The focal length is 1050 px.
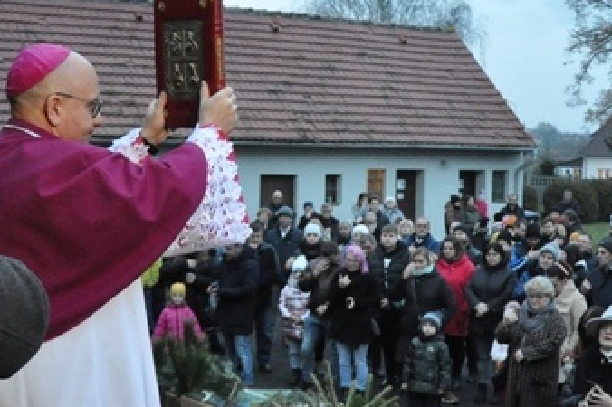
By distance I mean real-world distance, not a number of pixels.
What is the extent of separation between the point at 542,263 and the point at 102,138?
11.1m

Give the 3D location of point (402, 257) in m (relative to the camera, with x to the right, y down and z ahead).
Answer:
(1.08, 0.60, 11.66)

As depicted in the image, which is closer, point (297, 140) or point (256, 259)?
point (256, 259)

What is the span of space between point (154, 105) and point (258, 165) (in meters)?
19.7

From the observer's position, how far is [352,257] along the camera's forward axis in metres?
11.0

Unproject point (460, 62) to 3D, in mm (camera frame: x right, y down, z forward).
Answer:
(4131, -3767, 27816)

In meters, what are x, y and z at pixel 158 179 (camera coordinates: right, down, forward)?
(-0.35, -0.06, 2.49)

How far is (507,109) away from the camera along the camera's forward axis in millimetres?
27055

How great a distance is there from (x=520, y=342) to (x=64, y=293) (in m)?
6.95

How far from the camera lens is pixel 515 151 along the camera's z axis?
2629 centimetres

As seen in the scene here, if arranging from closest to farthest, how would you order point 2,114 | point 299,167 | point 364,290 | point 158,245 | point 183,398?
point 158,245, point 183,398, point 364,290, point 2,114, point 299,167

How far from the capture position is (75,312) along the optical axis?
243 cm

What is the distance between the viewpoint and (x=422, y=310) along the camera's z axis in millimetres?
10801

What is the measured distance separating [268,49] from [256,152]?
3.45m

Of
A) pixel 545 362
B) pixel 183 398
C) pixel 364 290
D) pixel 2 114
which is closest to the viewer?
pixel 183 398

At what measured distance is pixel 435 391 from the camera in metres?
9.62

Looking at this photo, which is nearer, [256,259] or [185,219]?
[185,219]

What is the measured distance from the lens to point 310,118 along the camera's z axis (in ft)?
76.7

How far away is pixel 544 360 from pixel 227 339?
4.46 meters

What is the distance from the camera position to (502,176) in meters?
26.5

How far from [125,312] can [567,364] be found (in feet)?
23.0

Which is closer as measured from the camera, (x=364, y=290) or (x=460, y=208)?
(x=364, y=290)

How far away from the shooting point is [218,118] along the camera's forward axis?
2706 mm
